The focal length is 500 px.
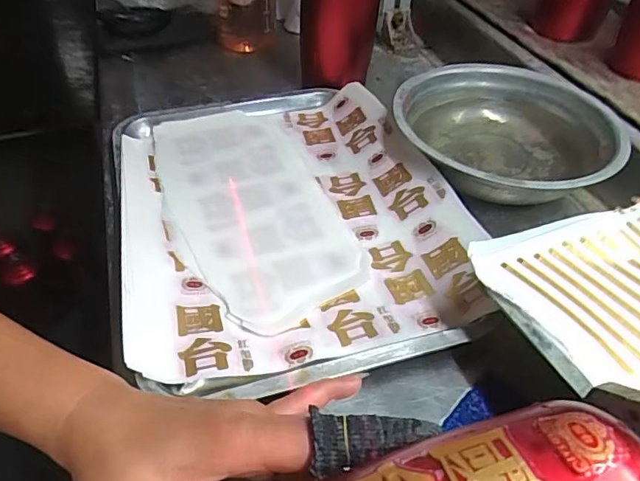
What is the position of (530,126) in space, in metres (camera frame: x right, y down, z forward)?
(0.212, -0.115, 0.524)

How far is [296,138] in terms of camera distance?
0.527m

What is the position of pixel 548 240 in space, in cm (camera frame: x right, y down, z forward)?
(15.1, 0.0, 34.5)

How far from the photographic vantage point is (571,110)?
505 millimetres

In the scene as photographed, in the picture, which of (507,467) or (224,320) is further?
(224,320)

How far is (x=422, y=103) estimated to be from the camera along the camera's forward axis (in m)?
0.533

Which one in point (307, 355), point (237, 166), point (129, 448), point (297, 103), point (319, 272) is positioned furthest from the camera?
point (297, 103)

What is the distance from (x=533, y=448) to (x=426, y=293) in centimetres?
21.1

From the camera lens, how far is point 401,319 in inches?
14.28

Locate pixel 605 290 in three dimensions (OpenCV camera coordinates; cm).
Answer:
(17.8, 3.1, 32.9)

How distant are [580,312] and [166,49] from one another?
60.6 cm

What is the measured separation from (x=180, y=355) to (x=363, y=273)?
0.151m

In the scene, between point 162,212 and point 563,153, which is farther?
point 563,153

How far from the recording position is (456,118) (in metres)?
0.535

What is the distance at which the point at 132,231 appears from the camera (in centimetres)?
40.2

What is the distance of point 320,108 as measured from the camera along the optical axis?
0.559 meters

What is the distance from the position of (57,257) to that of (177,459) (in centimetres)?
97.9

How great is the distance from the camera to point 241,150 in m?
0.499

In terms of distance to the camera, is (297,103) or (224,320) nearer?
(224,320)

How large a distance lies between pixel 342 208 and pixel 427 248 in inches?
3.38

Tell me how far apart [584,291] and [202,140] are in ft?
1.194

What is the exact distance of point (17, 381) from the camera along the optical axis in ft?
0.790

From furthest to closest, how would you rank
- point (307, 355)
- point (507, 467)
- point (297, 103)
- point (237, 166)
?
point (297, 103) > point (237, 166) > point (307, 355) > point (507, 467)
